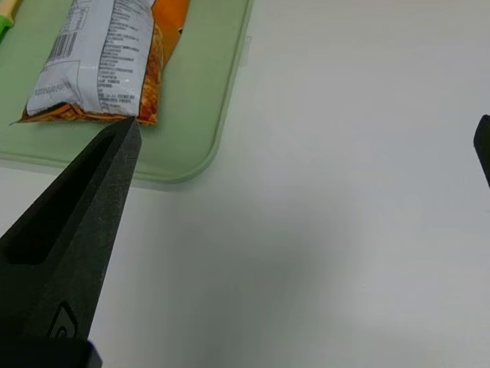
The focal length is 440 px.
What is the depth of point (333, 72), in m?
0.34
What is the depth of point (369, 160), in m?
0.31
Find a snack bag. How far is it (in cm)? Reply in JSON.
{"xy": [100, 77], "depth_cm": 28.3}
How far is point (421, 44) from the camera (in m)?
0.35
